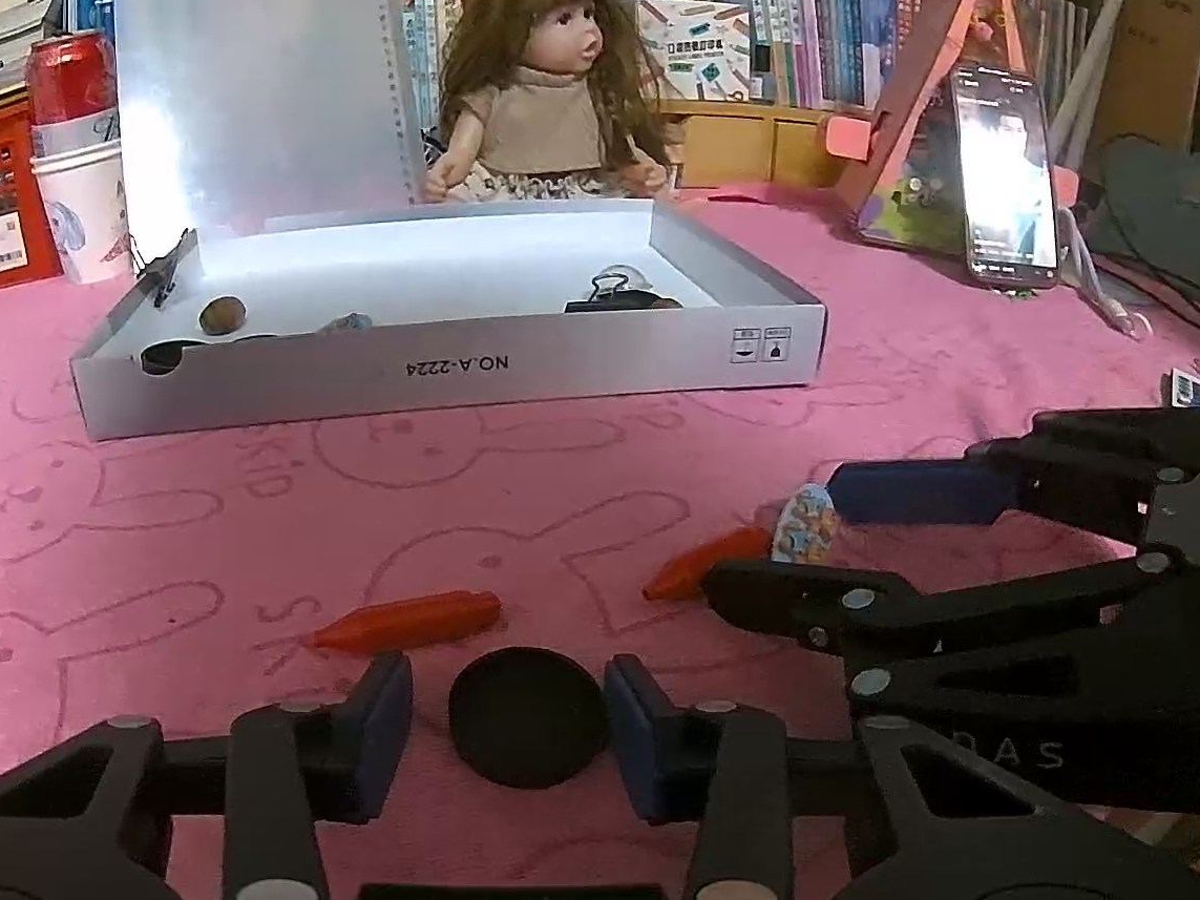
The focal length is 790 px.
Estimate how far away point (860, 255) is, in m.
0.525
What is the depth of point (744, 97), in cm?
65.1
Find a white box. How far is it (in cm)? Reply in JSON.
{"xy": [700, 41], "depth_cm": 61.7}
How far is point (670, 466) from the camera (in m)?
0.258
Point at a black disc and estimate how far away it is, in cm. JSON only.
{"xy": [525, 714], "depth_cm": 15.7}
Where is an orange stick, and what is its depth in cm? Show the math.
Location: (402, 625)
Endpoints: (306, 643), (500, 607)
Span in the image = sqrt((500 - 306)^2 + (643 - 607)^2) = 197 px
Actual span ≈ 4.8 cm
Depth = focal length * actual span / span in the image = 790 * 4.8 / 197 = 19.2 cm
